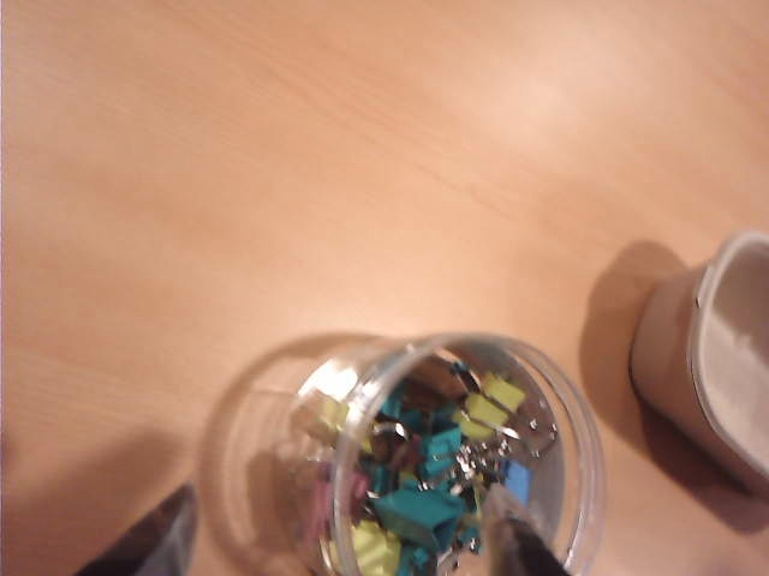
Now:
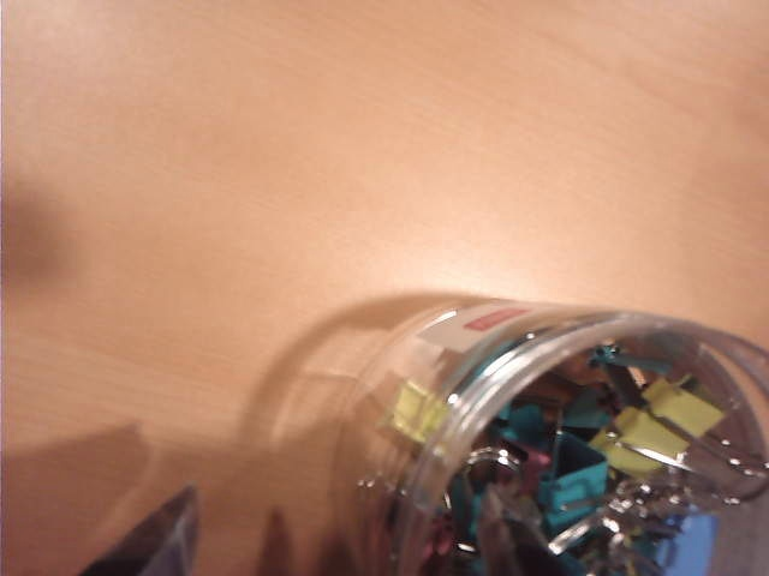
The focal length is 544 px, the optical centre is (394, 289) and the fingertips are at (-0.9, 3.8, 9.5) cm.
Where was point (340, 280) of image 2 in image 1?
[281, 322]
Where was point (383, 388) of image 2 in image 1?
[311, 399]
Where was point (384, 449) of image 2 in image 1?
[312, 443]
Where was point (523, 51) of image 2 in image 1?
[406, 177]
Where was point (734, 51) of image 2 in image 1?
[538, 184]
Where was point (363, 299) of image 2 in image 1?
[298, 336]
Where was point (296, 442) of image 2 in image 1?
[247, 443]
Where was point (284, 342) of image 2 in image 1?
[240, 367]
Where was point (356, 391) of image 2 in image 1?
[291, 403]
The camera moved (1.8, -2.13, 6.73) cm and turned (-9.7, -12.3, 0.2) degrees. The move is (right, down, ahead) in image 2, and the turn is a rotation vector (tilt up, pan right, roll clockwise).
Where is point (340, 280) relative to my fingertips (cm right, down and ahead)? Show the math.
Match in image 1: (281, 322)
Lens distortion: small
Without the rotation = (281, 322) rotated by (9.7, 12.3, -0.2) degrees = (399, 230)
Shift in x = 399 - 340 = 59 px
Pixels from centre = 399 - 394 = 5 px
Depth = (focal length * move right - pixels from centre * move ahead) / shift = (544 * 1.8 - 5 * 6.73) / 59 = (979.2 - 33.65) / 59 = 945.55 / 59 = 16.0 cm
Right of the camera = (x - centre x) * depth / focal length = (340 - 394) * 16.0 / 544 = -1.6 cm
Down from the camera = (y - centre y) * depth / focal length = (280 - 289) * 16.0 / 544 = -0.3 cm
Offset = (right, down, depth) - fingertips = (-1.6, -0.3, 16.0) - (-0.9, 3.8, 9.5) = (-0.7, -4.1, 6.5) cm
Between the fingers? no
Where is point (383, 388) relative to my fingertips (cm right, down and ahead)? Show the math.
Match in image 1: (311, 399)
Lens distortion: small
Without the rotation = (311, 399) rotated by (9.7, 12.3, -0.2) degrees = (429, 305)
Shift in y = 305 - 388 = -83 px
Pixels from centre = 305 - 289 = 16 px
Depth = (focal length * move down - pixels from centre * move ahead) / shift = (544 * (-2.13) - 16 * 6.73) / (-83) = (-1158.72 - 107.68) / (-83) = -1266.4 / (-83) = 15.3 cm
Right of the camera = (x - centre x) * depth / focal length = (383 - 394) * 15.3 / 544 = -0.3 cm
Down from the camera = (y - centre y) * depth / focal length = (388 - 289) * 15.3 / 544 = 2.8 cm
Offset = (right, down, depth) - fingertips = (-0.3, 2.8, 15.3) - (-0.9, 3.8, 9.5) = (0.6, -1.0, 5.8) cm
Between the fingers? no
